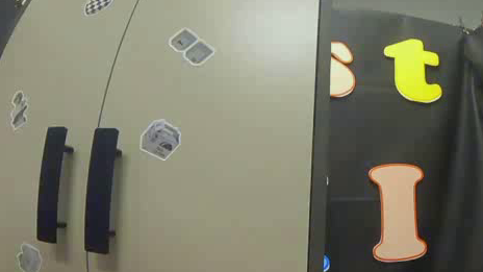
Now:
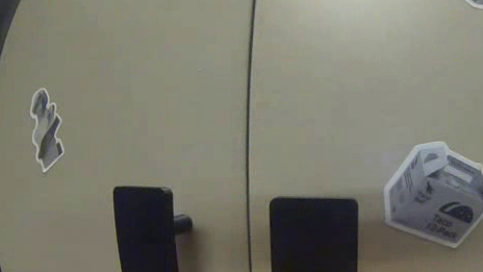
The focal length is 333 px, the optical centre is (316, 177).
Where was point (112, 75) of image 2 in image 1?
[60, 92]
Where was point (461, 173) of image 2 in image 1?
[169, 131]
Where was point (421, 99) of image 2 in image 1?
[158, 104]
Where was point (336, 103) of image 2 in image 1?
[131, 106]
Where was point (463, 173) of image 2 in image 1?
[169, 131]
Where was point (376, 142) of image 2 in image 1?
[140, 120]
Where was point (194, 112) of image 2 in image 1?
[86, 108]
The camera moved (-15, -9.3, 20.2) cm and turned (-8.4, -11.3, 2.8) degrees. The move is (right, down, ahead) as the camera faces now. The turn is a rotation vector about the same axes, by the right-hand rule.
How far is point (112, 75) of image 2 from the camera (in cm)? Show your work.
Match in image 1: (60, 92)
Lens distortion: too large to triangulate
Depth by eye: about 14.8 cm
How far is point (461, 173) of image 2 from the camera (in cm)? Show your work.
Match in image 1: (169, 131)
Lens distortion: too large to triangulate
Depth by eye: about 12.7 cm
